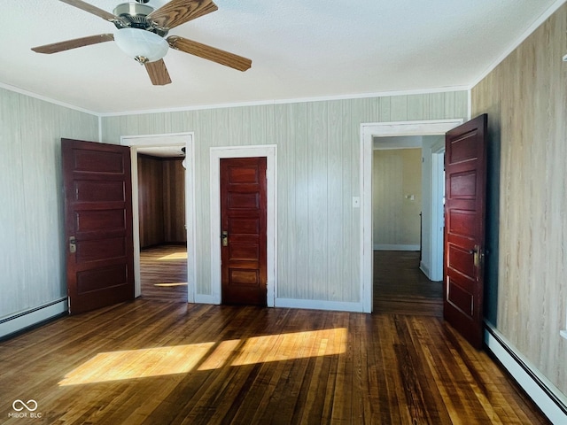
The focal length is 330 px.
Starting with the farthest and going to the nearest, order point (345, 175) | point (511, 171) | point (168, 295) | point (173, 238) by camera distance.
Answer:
point (173, 238) → point (168, 295) → point (345, 175) → point (511, 171)

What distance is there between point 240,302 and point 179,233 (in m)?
5.92

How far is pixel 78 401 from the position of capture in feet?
7.34

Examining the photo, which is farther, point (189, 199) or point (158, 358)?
point (189, 199)

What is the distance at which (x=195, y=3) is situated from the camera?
5.10ft

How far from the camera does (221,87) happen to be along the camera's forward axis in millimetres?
3523

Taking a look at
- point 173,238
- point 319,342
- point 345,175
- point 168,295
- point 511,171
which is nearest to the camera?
point 511,171

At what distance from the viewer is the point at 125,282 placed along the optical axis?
4.44m

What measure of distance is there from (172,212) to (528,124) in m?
8.84

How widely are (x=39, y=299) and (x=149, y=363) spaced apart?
1.91 meters

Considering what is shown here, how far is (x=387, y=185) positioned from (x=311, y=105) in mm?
5198

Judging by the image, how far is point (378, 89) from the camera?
3686 millimetres

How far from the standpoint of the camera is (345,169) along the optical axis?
3.90 m

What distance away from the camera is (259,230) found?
419 cm

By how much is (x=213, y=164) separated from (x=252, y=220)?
35.0 inches

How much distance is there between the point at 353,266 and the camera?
3930 mm

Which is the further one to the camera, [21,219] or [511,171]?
[21,219]

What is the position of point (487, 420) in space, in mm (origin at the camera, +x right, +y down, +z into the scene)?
(1254, 1275, 2035)

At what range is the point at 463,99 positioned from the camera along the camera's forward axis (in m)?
3.62

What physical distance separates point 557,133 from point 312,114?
2461mm

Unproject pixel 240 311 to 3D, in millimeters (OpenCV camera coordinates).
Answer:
(-523, 1203, 4039)

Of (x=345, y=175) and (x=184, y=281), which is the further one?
(x=184, y=281)

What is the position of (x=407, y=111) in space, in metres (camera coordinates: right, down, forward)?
(1.40, -1.14, 3.74)
